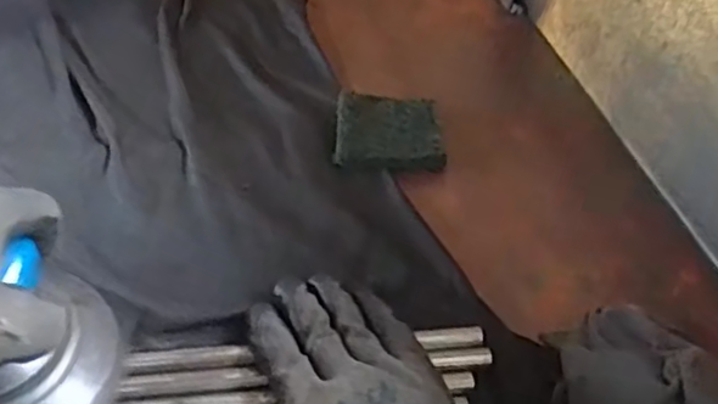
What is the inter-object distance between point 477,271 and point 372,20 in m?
0.292

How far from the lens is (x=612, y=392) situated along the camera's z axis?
13.15 inches

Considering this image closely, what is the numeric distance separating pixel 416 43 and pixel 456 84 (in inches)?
2.57

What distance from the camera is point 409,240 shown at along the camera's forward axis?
1.508 ft

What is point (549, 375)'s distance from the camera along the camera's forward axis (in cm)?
39.0

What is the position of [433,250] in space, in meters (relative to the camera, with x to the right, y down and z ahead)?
(0.048, 0.031, 0.456)

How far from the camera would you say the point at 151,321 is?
0.402 meters

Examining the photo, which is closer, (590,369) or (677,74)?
(590,369)

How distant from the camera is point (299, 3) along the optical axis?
0.643 m

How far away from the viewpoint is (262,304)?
402 millimetres

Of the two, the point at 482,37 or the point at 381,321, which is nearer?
the point at 381,321

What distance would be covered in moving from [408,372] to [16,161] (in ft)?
1.021

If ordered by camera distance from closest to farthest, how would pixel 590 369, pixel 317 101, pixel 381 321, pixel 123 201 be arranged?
1. pixel 590 369
2. pixel 381 321
3. pixel 123 201
4. pixel 317 101

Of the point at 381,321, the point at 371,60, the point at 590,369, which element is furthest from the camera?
the point at 371,60

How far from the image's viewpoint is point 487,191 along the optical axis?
0.490 m

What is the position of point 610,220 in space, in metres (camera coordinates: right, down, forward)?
(0.171, 0.013, 0.479)

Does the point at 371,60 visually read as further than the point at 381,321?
Yes

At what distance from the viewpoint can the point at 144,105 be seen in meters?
0.533

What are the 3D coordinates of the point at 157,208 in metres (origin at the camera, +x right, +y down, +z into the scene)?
(-0.133, 0.004, 0.464)

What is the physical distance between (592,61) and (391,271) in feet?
0.836

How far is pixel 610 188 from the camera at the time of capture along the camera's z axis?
0.497m

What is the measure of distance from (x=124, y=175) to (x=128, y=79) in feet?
0.356

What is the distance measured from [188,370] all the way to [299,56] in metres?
0.297
